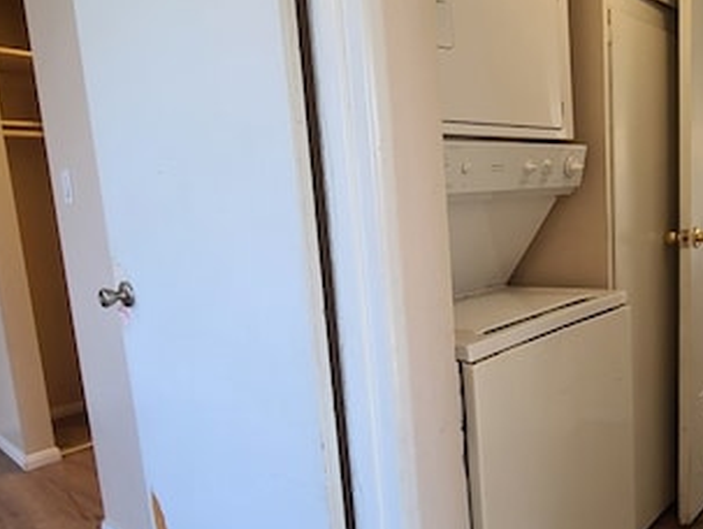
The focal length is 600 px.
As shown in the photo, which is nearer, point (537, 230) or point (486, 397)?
point (486, 397)

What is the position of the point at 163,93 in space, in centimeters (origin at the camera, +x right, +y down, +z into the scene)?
(-35, -32, 124)

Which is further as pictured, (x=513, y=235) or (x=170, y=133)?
(x=513, y=235)

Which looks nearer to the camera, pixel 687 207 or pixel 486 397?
pixel 486 397

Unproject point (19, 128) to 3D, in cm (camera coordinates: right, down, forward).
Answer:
(-156, -65, 322)

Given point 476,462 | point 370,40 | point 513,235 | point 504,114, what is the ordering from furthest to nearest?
point 513,235 → point 504,114 → point 476,462 → point 370,40

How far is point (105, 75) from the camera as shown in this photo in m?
1.41

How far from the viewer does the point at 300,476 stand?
1.11m

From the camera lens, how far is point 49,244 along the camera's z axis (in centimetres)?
360

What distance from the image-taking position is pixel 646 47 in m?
1.75

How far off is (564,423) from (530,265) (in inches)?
23.9

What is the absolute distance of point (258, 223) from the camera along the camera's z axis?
3.52 ft

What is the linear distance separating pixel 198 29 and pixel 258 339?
557 mm

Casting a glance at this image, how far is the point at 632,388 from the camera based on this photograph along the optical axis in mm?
1627

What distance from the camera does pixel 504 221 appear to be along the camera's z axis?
1.58 m

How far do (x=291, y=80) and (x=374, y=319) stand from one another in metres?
0.40

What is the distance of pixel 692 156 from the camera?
5.52 ft

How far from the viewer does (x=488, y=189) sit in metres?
1.37

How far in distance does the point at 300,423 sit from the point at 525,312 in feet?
1.92

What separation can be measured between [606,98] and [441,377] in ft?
3.31

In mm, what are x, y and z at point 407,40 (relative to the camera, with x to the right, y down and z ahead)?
(99, -358, 982)

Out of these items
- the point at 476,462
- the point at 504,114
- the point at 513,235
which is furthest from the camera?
the point at 513,235

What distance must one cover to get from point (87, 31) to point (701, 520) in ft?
7.32
